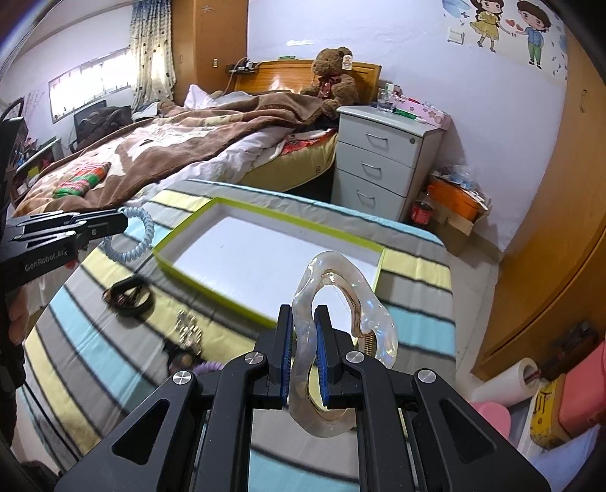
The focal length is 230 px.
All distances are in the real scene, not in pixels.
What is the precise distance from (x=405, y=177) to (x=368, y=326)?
0.93 m

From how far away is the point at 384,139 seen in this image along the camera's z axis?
831 mm

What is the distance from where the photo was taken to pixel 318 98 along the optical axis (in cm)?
103.7

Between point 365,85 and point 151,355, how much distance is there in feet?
4.82

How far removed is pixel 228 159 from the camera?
2.278ft

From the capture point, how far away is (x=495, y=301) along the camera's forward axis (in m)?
0.80

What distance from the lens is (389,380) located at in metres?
0.06

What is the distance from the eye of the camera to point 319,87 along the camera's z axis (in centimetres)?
103.8

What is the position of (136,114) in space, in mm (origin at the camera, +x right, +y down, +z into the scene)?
(-1769, -1498, 1688)

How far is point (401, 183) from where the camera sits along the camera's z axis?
0.89 metres

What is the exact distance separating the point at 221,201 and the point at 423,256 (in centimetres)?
34.0

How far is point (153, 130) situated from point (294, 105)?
98.5 cm

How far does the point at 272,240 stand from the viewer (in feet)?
1.11

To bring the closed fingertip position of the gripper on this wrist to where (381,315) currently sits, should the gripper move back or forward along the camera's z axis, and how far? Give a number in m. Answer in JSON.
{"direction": "back", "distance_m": 0.022}

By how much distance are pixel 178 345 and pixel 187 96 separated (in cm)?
222.8

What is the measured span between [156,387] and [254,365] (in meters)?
0.20

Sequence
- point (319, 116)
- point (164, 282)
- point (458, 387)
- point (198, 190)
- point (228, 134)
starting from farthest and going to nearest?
1. point (319, 116)
2. point (228, 134)
3. point (458, 387)
4. point (198, 190)
5. point (164, 282)

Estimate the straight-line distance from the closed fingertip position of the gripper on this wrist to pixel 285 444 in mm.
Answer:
135

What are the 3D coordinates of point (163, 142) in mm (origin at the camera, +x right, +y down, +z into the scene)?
(-663, -535, 880)

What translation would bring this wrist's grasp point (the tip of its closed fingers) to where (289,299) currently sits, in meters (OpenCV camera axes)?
(-0.015, 0.016, 0.139)

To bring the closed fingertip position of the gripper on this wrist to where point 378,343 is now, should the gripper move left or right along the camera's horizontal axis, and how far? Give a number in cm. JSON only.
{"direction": "right", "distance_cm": 3.6}

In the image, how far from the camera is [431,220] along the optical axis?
1.03 m

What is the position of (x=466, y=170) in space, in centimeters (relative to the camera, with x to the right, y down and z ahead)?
(87.2, -44.2, 95.3)

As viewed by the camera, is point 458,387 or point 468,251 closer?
point 458,387

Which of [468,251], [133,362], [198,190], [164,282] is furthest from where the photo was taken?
[468,251]

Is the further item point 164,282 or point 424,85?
point 424,85

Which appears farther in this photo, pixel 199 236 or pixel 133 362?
pixel 199 236
